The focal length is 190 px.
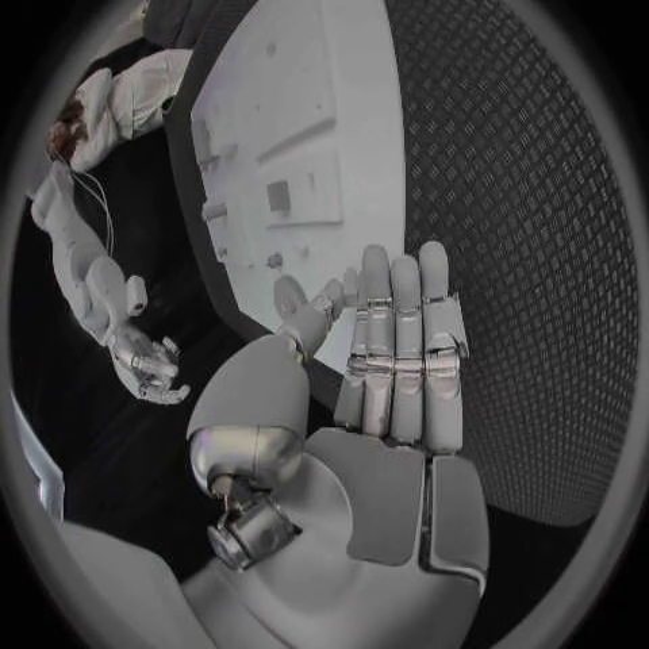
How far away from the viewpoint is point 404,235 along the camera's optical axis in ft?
0.413

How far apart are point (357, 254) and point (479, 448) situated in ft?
0.723

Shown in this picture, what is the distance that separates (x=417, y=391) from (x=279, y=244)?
0.660 ft

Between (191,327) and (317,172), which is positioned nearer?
(317,172)

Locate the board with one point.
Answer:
(291, 81)

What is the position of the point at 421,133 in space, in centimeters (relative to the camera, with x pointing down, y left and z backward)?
(-10.0, -6.1, -8.6)

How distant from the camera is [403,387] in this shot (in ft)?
0.282

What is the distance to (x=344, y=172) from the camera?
0.420ft

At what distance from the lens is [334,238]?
16.5 centimetres

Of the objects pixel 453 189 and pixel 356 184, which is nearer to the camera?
pixel 453 189

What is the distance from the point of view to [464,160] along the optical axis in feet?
0.254

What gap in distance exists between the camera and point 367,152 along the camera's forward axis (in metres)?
0.110

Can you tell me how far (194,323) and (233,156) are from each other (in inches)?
49.11

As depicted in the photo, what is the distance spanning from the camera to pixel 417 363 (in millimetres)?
85

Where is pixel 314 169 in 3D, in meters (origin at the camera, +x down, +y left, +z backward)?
(-0.106, 0.011, -0.135)

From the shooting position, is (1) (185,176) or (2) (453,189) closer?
(2) (453,189)

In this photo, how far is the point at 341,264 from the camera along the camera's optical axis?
0.174 m

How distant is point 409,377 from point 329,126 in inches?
6.13
